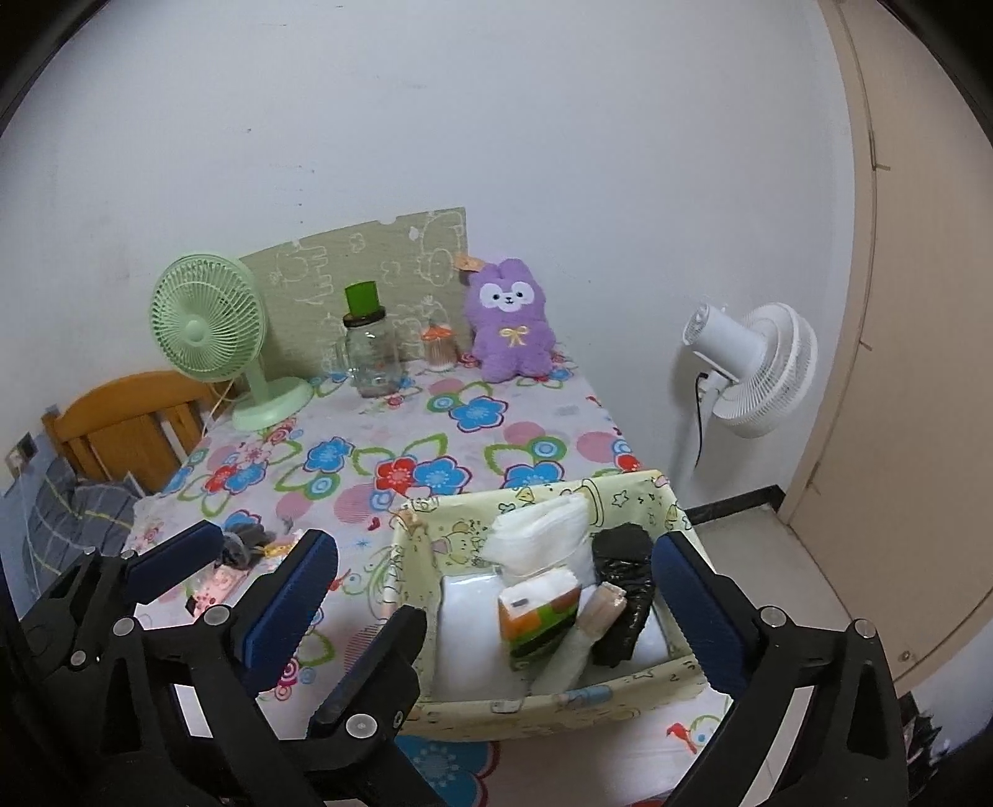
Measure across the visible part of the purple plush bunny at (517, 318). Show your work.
Real size ~ 12.2 cm
Endpoints: (473, 327), (544, 314)
Size in the image = sqrt((544 - 473)**2 + (327 - 314)**2) = 72 px
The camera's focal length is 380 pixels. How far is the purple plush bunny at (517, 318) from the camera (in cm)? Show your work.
Distance from the camera = focal length * real size / size in the image = 380 * 12.2 / 72 = 64.4 cm
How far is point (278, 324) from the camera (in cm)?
67.3
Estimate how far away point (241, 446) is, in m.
0.540
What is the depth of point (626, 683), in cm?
14.5
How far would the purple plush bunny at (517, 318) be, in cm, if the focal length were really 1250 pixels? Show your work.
Distance from the camera = focal length * real size / size in the image = 1250 * 12.2 / 72 = 211.8 cm
